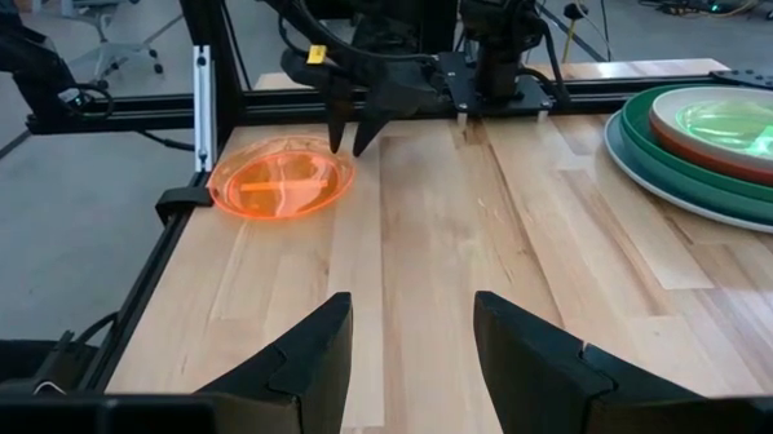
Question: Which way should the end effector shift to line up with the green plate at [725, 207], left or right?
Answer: Right.

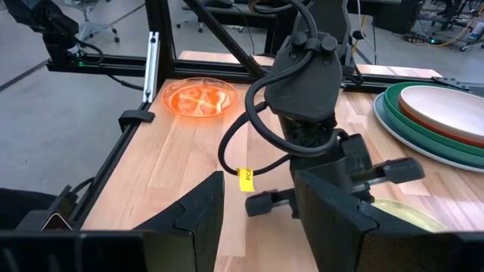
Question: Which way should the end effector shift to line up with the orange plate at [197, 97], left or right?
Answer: Left.

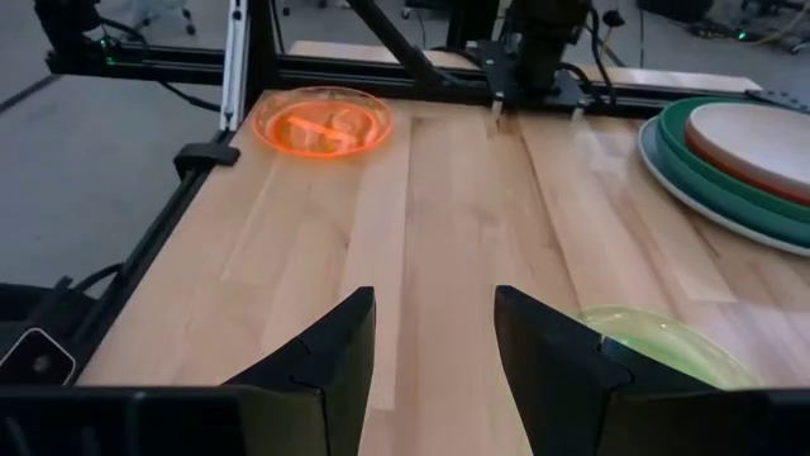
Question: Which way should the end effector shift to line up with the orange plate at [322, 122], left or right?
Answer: Left.

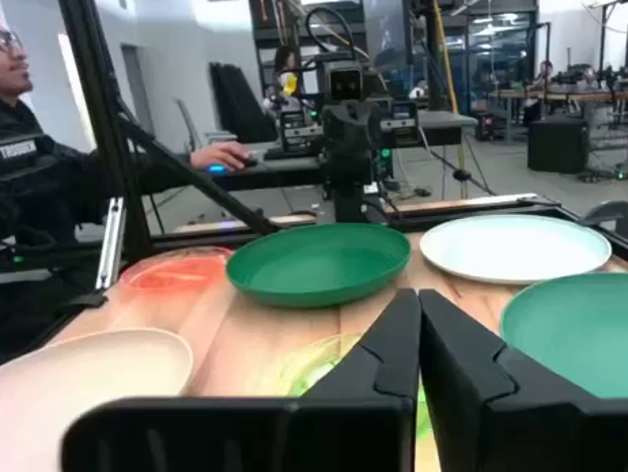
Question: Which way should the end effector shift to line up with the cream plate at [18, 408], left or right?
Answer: Left.

